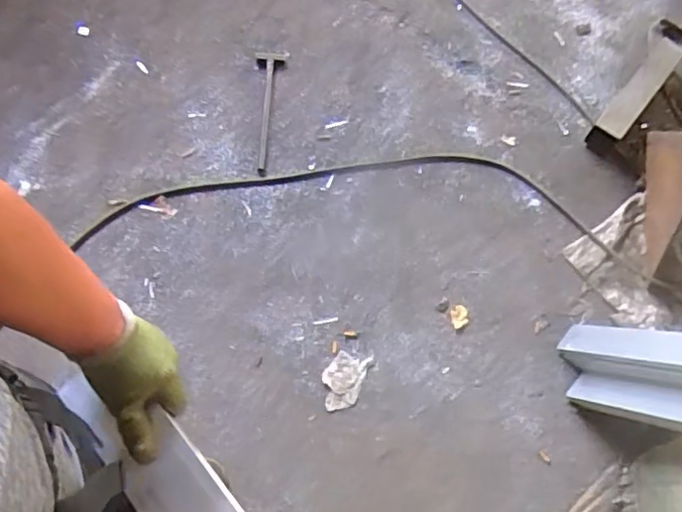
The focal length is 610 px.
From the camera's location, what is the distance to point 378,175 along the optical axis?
5.048 ft

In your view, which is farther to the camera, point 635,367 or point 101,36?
point 101,36

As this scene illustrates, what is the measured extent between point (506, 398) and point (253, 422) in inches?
21.98

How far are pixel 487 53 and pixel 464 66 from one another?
0.231 feet

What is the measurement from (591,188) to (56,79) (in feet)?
4.655

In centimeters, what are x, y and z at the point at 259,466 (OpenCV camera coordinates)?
(-17.8, 45.8, 132.4)

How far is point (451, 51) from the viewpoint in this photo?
160.0cm

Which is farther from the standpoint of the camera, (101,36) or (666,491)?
(101,36)

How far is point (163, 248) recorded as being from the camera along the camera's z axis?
146.6 cm

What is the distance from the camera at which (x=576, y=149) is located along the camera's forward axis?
4.898ft

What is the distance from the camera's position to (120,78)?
1.656 meters

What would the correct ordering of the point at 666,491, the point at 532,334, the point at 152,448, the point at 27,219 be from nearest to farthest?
the point at 27,219, the point at 152,448, the point at 666,491, the point at 532,334

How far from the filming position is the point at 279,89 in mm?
1610

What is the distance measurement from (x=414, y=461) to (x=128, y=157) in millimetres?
1025

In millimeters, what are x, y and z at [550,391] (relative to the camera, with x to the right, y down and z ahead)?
(458, 296, 1330)

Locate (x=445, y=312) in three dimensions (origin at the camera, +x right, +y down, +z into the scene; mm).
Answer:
(242, 130, 1410)

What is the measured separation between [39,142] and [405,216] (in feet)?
3.132

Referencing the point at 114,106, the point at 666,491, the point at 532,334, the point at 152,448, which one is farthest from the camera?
the point at 114,106

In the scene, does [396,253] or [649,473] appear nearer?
[649,473]

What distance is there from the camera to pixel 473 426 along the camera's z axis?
1325 mm

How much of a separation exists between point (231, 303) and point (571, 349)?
2.523ft

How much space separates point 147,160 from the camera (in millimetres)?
1559

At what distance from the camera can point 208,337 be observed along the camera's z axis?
1.399 m
